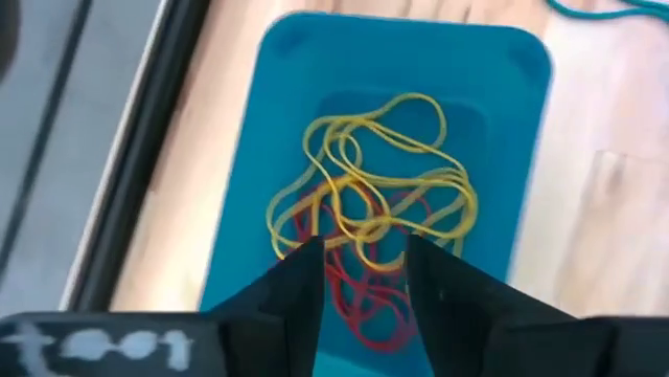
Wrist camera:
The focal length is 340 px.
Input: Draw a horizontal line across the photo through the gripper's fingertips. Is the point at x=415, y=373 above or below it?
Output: below
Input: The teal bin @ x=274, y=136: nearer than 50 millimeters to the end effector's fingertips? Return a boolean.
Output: false
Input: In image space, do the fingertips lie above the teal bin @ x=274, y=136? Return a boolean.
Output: false
